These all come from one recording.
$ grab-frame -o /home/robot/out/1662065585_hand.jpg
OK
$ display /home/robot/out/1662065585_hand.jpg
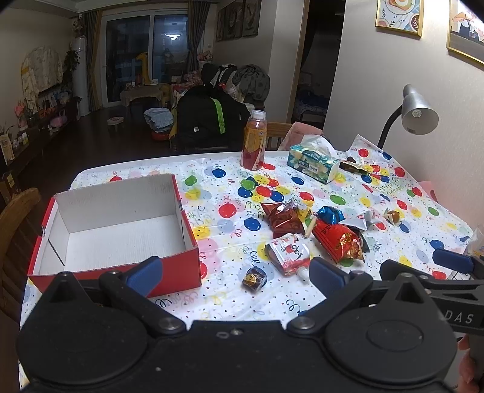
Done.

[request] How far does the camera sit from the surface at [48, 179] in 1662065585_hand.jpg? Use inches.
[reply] 69.5 inches
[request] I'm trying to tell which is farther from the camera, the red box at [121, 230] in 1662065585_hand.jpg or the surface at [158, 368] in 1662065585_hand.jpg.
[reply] the red box at [121, 230] in 1662065585_hand.jpg
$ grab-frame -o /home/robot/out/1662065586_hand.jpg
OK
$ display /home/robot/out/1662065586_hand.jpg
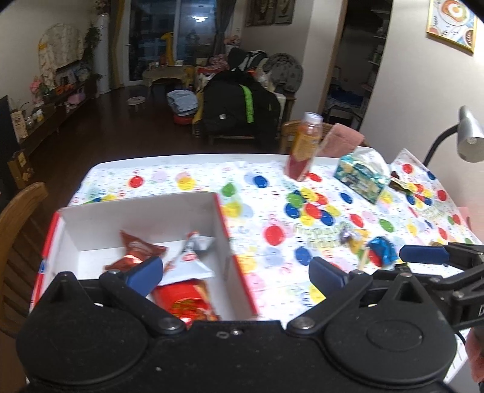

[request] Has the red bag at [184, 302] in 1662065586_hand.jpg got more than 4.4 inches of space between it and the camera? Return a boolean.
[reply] true
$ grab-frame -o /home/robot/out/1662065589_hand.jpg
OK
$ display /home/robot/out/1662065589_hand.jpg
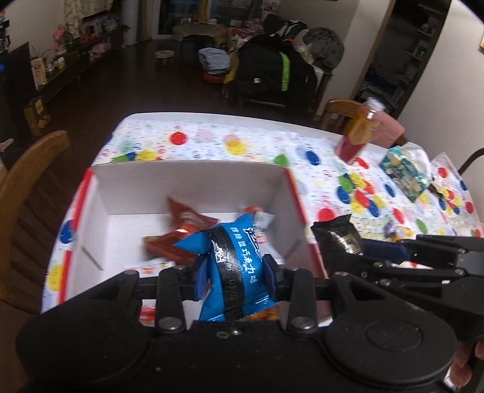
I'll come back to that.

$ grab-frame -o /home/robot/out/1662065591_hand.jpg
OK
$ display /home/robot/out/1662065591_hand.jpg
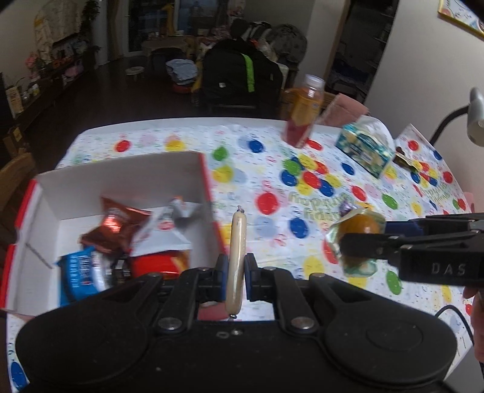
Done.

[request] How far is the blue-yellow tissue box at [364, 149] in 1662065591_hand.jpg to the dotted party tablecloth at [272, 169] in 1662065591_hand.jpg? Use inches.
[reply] 10.5 inches
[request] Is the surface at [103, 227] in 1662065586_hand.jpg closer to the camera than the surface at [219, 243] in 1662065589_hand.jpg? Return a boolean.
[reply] false
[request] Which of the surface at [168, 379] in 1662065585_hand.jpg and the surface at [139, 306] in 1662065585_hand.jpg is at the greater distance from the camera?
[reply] the surface at [139, 306] in 1662065585_hand.jpg
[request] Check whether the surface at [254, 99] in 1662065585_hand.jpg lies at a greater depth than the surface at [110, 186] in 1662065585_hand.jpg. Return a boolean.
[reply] true
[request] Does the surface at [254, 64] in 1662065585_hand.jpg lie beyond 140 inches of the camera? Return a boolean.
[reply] false
